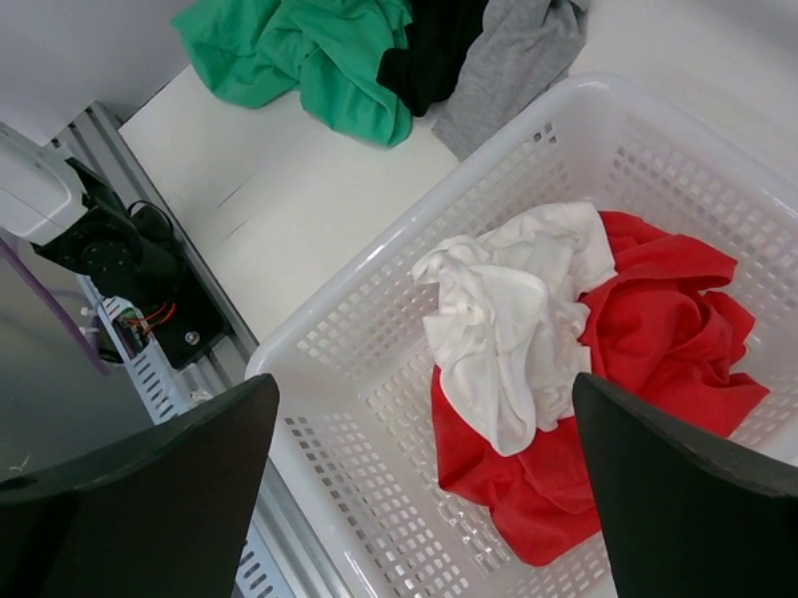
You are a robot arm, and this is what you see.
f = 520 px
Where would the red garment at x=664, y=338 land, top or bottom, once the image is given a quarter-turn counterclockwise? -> top
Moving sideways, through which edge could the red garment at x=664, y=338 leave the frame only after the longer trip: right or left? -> left
